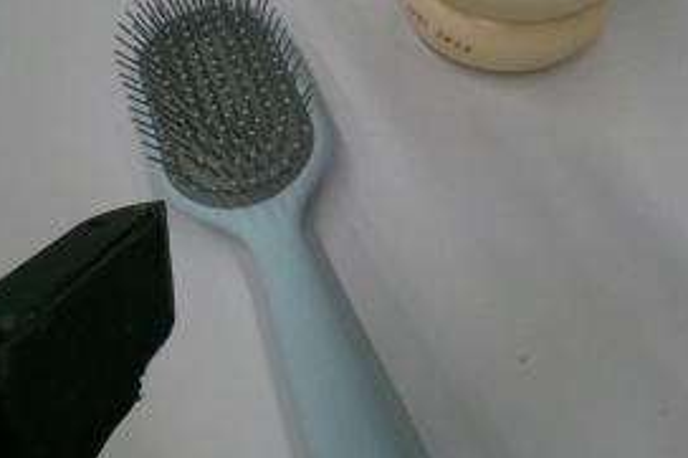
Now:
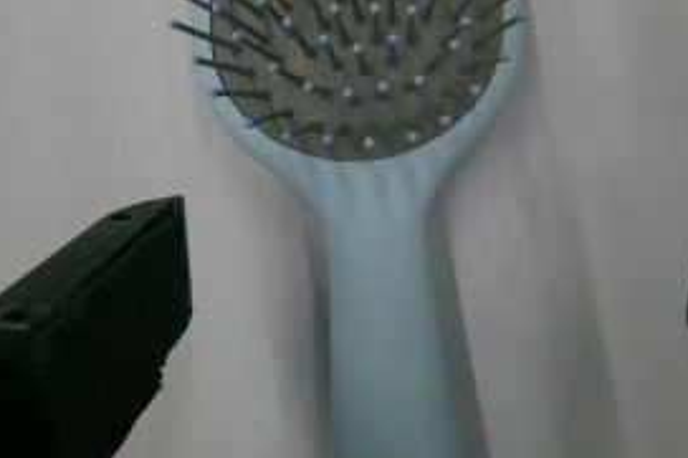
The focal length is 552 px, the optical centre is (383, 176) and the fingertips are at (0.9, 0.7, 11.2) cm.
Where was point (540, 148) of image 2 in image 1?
[353, 208]
